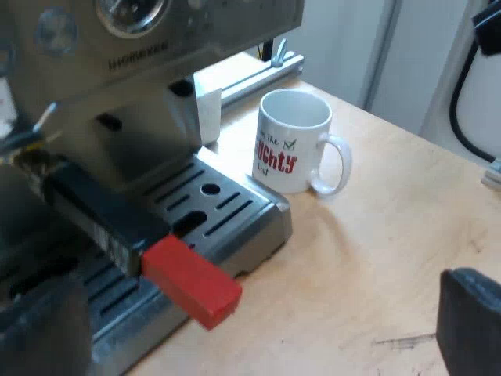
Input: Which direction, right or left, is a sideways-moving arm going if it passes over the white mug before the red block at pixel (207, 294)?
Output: left
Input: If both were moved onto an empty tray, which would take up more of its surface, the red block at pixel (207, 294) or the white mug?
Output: the white mug
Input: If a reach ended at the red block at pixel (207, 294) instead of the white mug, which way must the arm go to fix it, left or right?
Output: right
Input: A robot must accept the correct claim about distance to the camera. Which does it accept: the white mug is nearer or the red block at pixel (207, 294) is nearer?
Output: the red block is nearer
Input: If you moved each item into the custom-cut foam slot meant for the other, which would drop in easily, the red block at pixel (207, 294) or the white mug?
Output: the red block
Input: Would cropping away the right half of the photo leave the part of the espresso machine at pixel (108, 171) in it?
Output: yes
